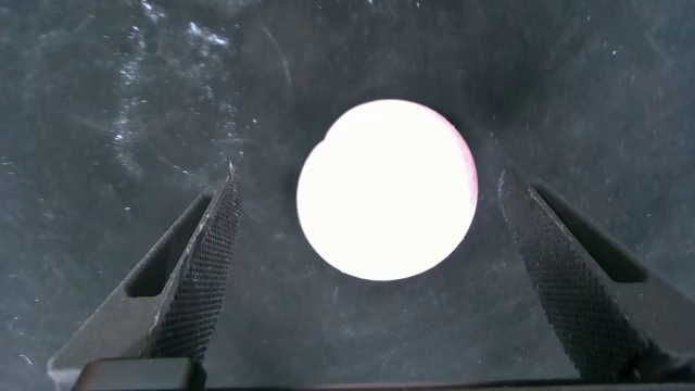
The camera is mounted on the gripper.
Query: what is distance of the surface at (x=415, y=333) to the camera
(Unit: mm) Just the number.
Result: 195
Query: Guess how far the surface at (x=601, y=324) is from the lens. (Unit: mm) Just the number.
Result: 76
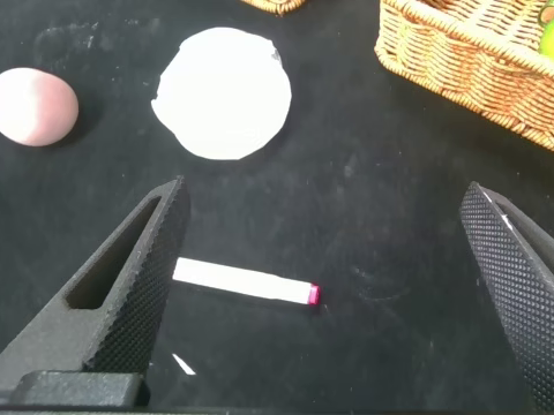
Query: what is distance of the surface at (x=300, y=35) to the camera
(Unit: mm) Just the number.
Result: 325
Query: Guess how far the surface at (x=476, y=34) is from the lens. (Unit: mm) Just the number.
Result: 207
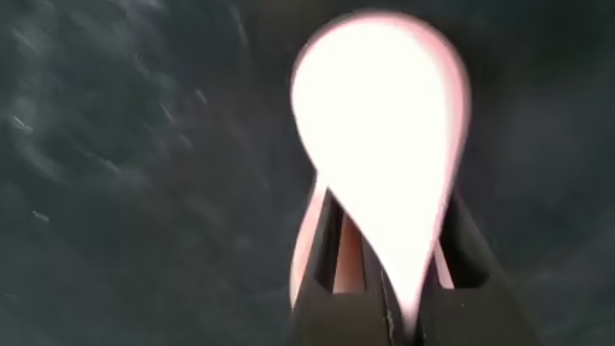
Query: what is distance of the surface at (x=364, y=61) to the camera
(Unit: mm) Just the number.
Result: 103
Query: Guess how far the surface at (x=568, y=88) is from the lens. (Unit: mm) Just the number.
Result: 136
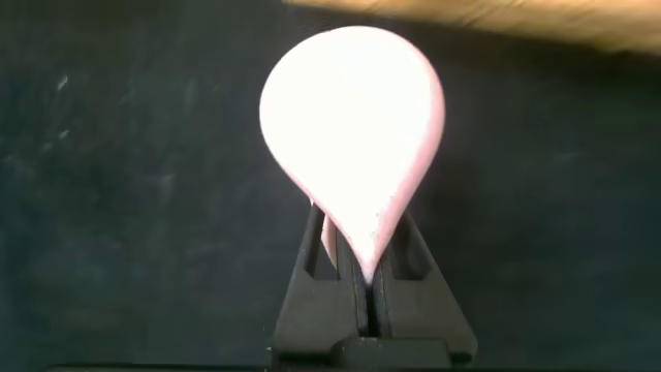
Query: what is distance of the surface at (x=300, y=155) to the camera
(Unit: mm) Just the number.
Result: 95
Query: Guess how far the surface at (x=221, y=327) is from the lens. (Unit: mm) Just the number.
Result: 284
